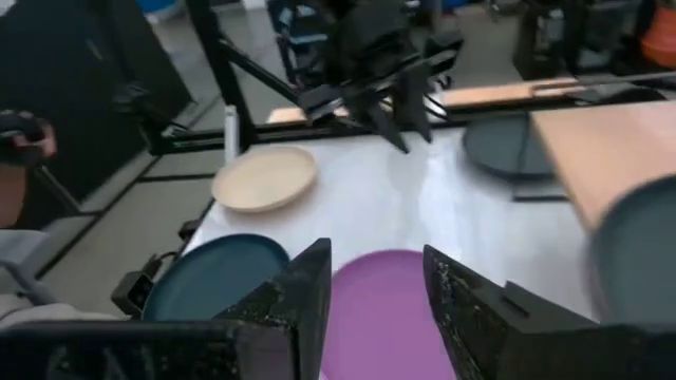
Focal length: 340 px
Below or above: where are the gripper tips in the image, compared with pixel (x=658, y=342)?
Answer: Above.
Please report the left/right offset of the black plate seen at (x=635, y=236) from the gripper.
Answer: Right 7.5 in.
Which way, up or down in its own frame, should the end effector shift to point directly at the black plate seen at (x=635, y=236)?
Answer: Down.
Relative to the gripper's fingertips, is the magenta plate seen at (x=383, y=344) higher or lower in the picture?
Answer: Lower.
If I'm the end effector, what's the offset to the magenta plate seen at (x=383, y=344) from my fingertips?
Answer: Right 1.5 in, then down 8.9 in, then forward 7.3 in.
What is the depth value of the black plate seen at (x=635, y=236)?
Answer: 9.0 in.
